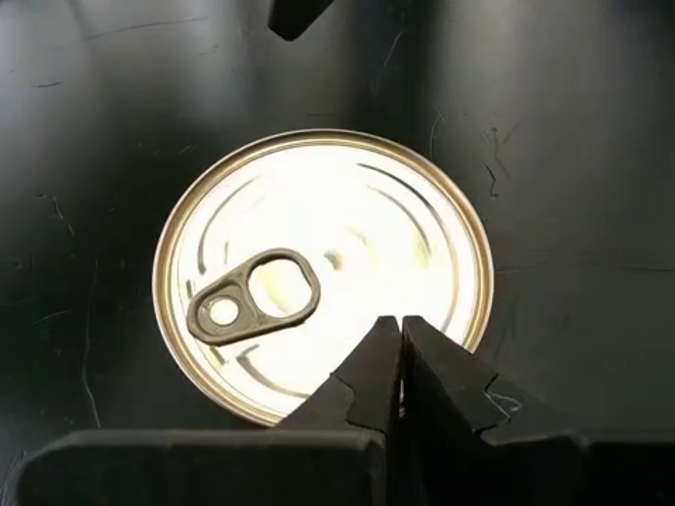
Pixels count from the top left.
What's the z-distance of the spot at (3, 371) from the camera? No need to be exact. 16 centimetres
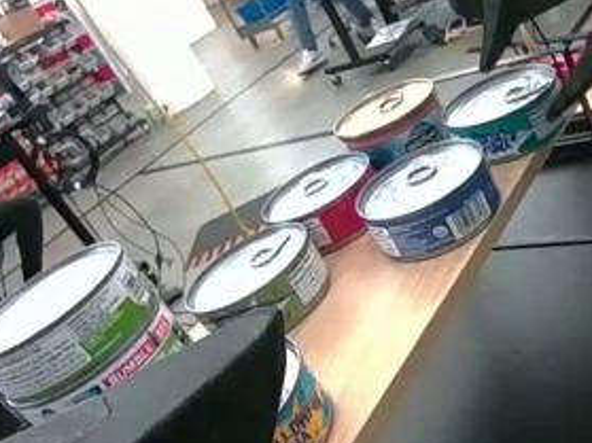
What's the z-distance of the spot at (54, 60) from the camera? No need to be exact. 520 centimetres
